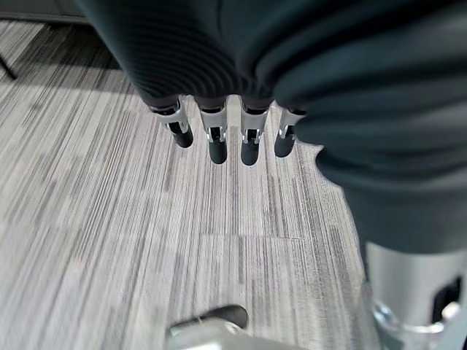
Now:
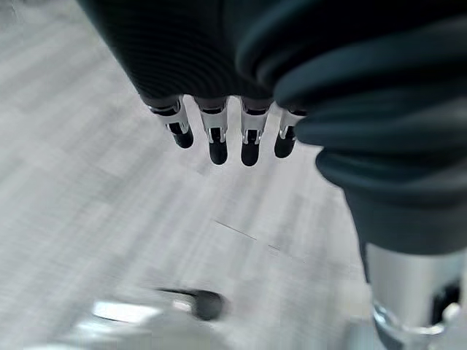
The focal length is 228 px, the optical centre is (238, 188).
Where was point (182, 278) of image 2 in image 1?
[186, 305]
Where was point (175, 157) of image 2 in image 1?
[137, 186]
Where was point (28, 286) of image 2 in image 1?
out of view
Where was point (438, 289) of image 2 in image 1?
on the gripper
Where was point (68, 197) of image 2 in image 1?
[40, 271]
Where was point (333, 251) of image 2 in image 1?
[322, 218]
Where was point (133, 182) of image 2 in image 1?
[103, 228]
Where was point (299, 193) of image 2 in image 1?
[272, 175]
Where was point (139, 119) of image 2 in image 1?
[84, 161]
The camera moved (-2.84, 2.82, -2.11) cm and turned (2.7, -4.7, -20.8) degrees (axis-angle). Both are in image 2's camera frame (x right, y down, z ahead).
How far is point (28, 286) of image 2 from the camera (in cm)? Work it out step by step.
Same point in image 1: out of view, so can't triangulate
Estimated depth ≈ 50.3 cm
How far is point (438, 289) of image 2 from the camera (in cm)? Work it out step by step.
Same point in image 1: it moves with the camera, so can't triangulate
Estimated depth ≈ 6.1 cm
